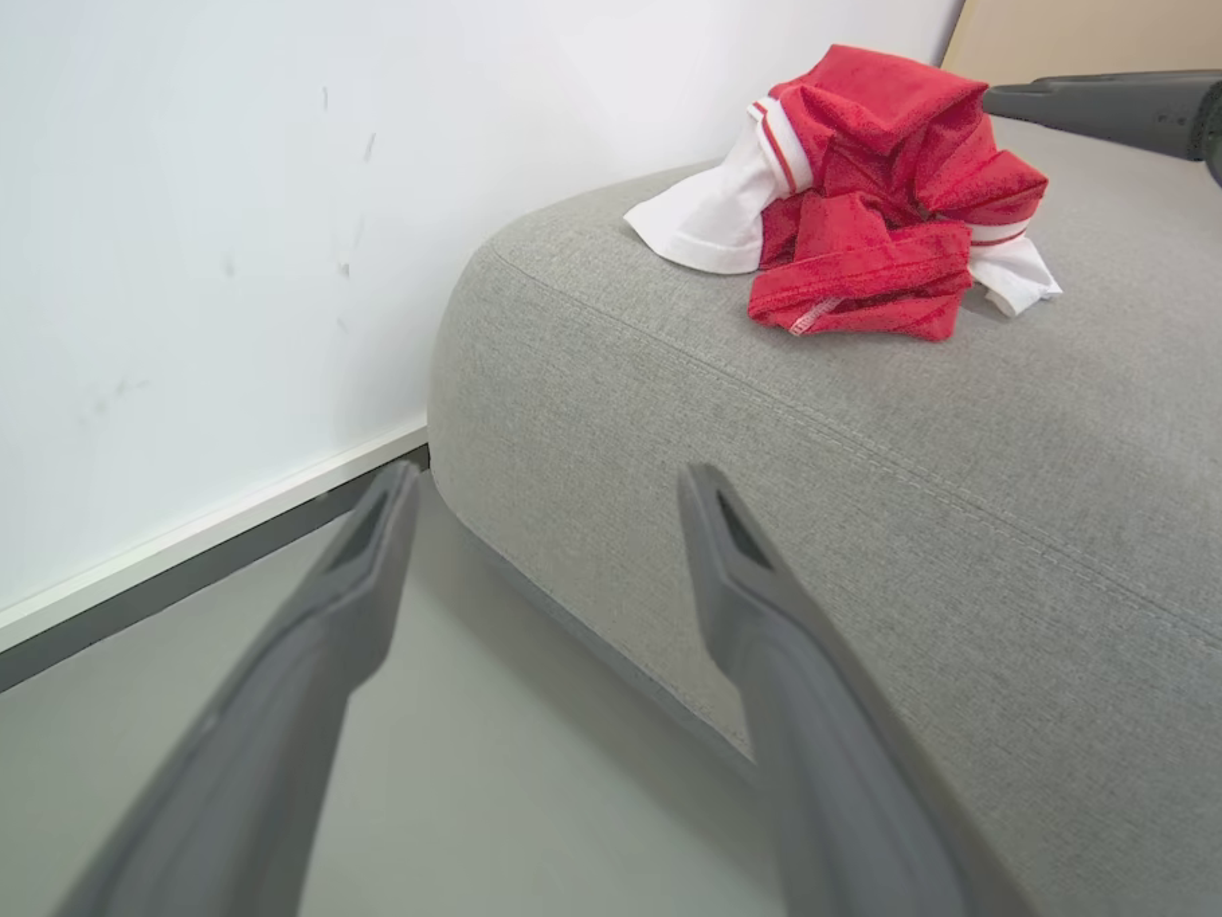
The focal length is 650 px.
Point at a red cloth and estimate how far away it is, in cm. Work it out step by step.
Position in the image: (915, 176)
Endpoints: (888, 330), (915, 63)
Apparent span = √((915 - 888)² + (330 - 63)²) = 268 px
Physical span ≈ 13.8 cm
Distance = focal length × physical span / apparent span = 650 × 13.8 / 268 = 33.5 cm
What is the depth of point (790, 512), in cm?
32.9
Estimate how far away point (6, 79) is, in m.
0.320
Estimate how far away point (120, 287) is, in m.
0.409
